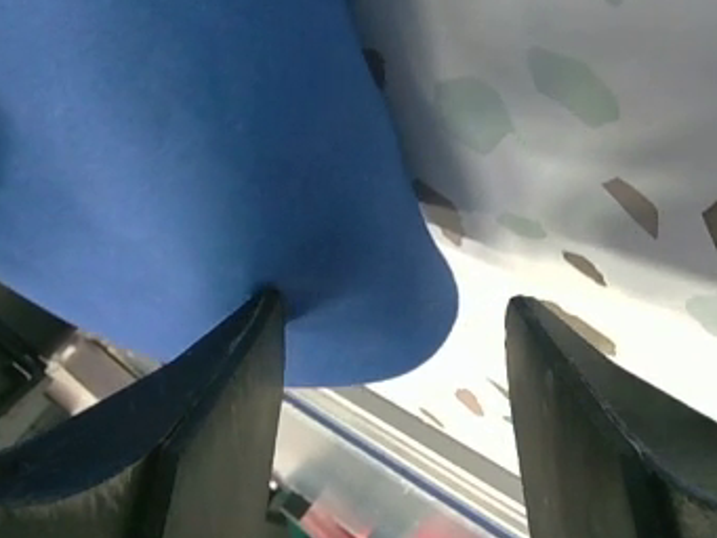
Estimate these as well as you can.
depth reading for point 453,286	0.182 m.
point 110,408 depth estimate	0.095 m.
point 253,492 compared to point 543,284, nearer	Point 253,492.
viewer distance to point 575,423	0.091 m.
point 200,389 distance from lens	0.099 m.
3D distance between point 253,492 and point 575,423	0.051 m.
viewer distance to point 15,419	0.556 m.
